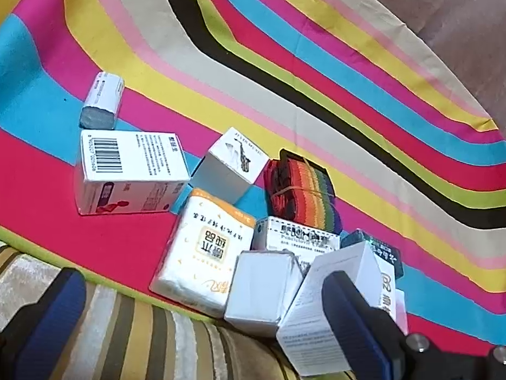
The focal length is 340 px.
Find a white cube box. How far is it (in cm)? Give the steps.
Pixel: (233, 167)
Opposite edges: (207, 153), (253, 184)
Size in pixels = √((253 − 207)² + (184 − 153)²) = 55 px
Real size ≈ 4.0 cm
Depth = focal length × real size / size in pixels = 340 × 4.0 / 55 = 24.7 cm
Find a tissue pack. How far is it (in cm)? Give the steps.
Pixel: (204, 257)
Opposite edges: (171, 238), (235, 266)
Size in pixels = √((235 − 171)² + (266 − 238)²) = 70 px
Real size ≈ 4.4 cm
Depth = focal length × real size / size in pixels = 340 × 4.4 / 70 = 21.4 cm
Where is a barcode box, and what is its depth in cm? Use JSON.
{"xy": [131, 170], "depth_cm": 19.8}
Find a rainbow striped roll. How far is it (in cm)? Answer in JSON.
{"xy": [304, 185], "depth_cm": 27.3}
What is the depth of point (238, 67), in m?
0.411
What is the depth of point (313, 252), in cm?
24.4
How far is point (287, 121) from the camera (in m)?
0.387
